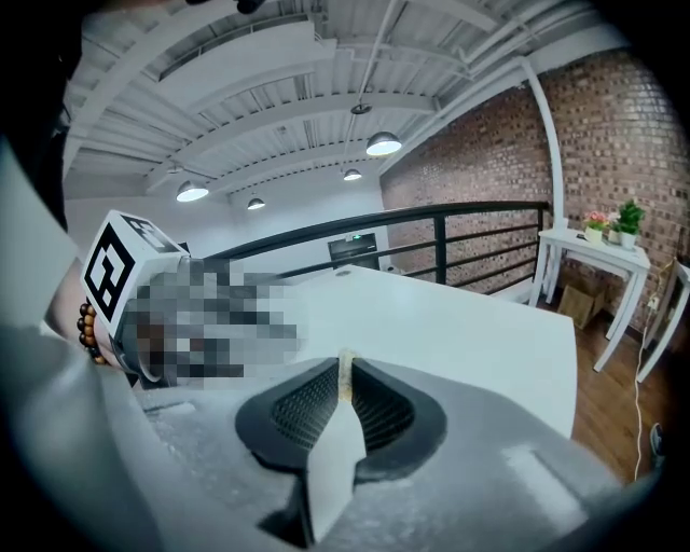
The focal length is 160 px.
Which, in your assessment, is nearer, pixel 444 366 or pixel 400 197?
pixel 444 366

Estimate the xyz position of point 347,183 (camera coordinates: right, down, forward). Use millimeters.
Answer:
(75, -3370, 5255)

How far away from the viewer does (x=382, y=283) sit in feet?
1.734

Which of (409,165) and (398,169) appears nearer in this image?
(409,165)

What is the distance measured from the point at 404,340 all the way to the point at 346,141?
15.644 ft

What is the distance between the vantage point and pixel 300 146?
3250 mm

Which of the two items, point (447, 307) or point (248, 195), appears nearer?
point (447, 307)

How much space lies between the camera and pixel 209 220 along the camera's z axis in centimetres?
417.0

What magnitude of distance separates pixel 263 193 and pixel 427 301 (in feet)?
21.012

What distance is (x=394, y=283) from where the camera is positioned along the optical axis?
510 mm

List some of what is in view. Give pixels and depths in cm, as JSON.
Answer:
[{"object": "tissue", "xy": [346, 364], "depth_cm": 10.5}]

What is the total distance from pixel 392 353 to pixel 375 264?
632.5 cm

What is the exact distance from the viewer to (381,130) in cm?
305.2

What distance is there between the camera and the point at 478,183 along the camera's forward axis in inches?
72.79

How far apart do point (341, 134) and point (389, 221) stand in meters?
3.745

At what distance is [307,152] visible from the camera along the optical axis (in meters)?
3.507

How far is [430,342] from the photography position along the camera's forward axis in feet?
0.839

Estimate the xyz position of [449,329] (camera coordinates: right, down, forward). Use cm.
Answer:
(19.3, 9.2, 27.0)
